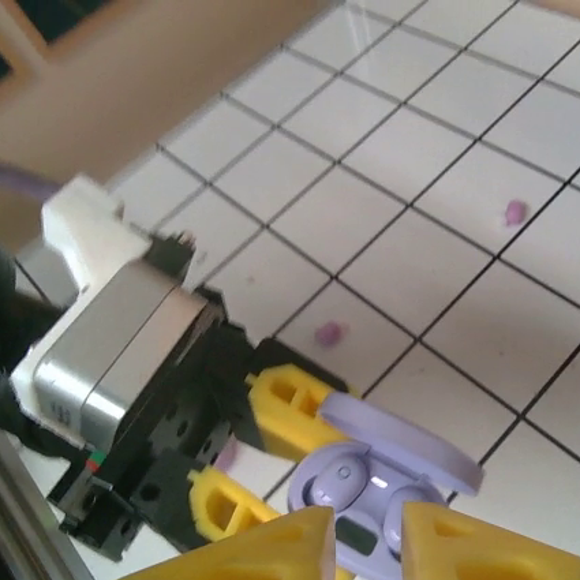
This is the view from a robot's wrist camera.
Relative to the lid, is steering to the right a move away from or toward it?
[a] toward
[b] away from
a

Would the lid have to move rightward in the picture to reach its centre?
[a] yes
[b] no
b

